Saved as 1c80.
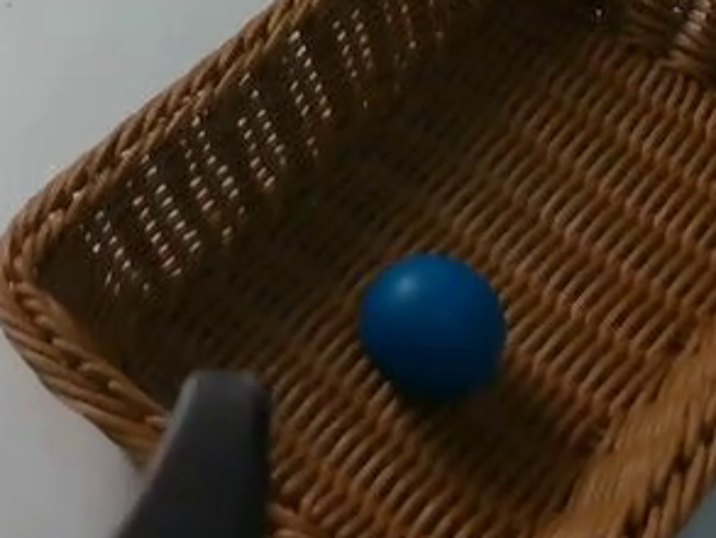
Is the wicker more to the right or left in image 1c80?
Right

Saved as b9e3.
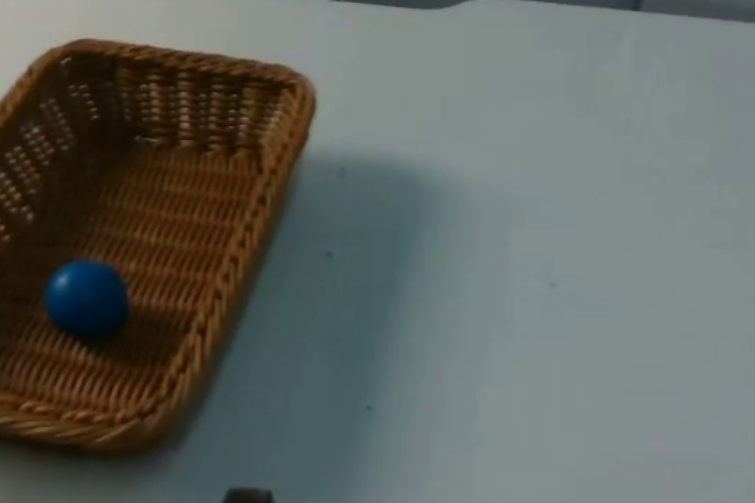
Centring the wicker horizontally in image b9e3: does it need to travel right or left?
Right

